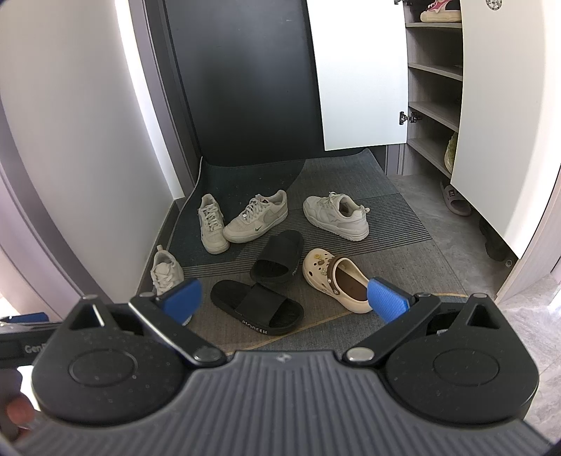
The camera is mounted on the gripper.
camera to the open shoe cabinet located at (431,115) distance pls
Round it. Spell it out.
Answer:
eighty-one centimetres
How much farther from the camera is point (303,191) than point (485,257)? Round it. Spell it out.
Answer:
forty-six centimetres
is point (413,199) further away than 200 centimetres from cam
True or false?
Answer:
false
